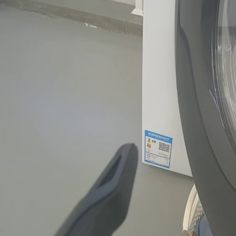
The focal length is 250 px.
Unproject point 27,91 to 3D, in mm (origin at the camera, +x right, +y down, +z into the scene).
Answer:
(-265, -81, 885)

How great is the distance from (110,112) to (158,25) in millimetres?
421

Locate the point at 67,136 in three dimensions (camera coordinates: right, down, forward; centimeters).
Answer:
(-12.7, 4.8, 74.0)

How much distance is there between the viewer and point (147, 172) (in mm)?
642

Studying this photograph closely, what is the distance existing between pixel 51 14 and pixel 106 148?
2.800 ft

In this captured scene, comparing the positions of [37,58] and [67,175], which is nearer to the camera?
[67,175]

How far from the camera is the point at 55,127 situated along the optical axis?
30.11 inches

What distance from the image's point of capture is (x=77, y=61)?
101.7 centimetres

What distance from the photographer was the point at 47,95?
0.867 meters

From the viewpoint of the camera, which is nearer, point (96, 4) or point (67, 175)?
point (67, 175)

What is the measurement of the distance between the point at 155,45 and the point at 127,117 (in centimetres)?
36.8

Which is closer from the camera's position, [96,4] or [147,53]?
[147,53]

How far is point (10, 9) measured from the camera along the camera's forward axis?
4.516 feet

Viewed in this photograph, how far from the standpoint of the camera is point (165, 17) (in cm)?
39.3

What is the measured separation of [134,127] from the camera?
746mm

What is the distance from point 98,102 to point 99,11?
1.810ft

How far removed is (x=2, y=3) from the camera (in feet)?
4.593

